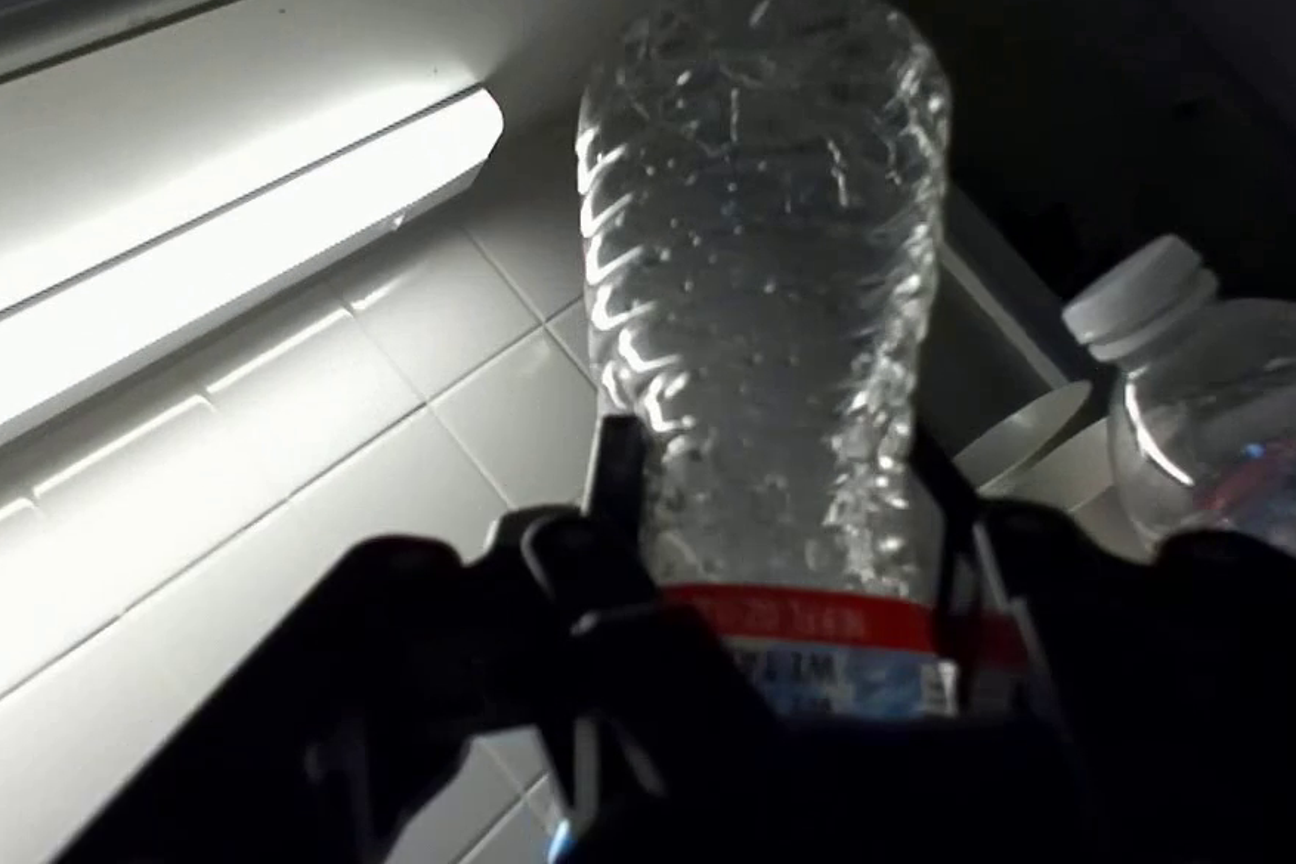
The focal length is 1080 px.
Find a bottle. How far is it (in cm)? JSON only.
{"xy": [761, 245], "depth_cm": 14.3}
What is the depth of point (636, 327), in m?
0.149
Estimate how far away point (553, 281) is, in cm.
87.5
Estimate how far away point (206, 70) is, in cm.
50.8
